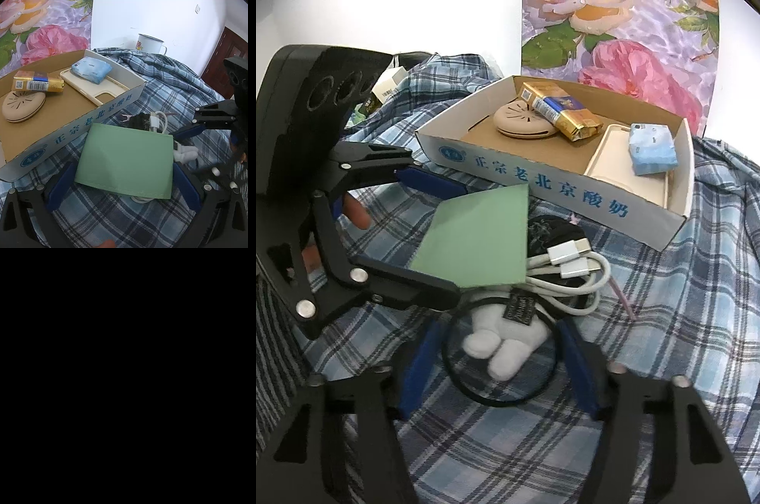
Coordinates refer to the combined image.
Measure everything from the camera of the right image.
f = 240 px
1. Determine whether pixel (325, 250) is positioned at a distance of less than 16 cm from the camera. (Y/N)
Y
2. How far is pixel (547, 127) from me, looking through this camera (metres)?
0.216
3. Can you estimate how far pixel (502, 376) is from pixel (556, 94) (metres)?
0.257
